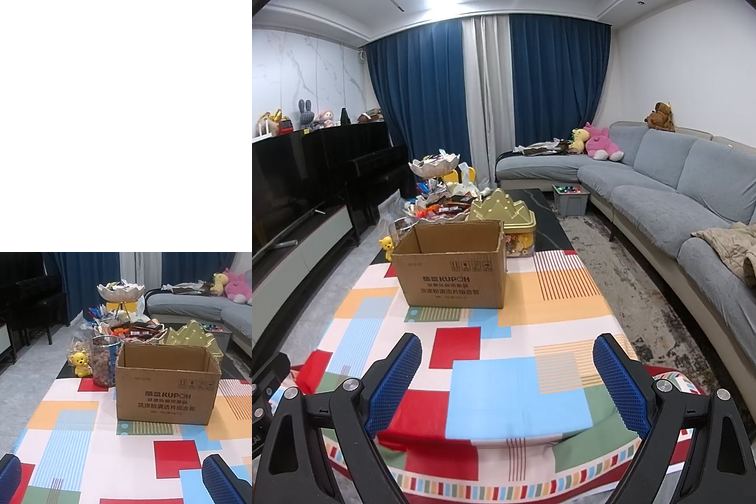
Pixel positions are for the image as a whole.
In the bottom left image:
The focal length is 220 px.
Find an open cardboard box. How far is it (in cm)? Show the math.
Location: (167, 386)
Endpoints: (115, 381), (218, 386)
Apparent span = sqrt((218 - 115)^2 + (386 - 381)^2) = 103 px
Physical span ≈ 22.9 cm
Distance from the camera = focal length * physical span / apparent span = 220 * 22.9 / 103 = 48.9 cm
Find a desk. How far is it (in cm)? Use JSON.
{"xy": [136, 472], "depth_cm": 41.5}
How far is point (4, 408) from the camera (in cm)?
132.7
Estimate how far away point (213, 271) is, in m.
2.411
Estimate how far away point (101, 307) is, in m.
1.204
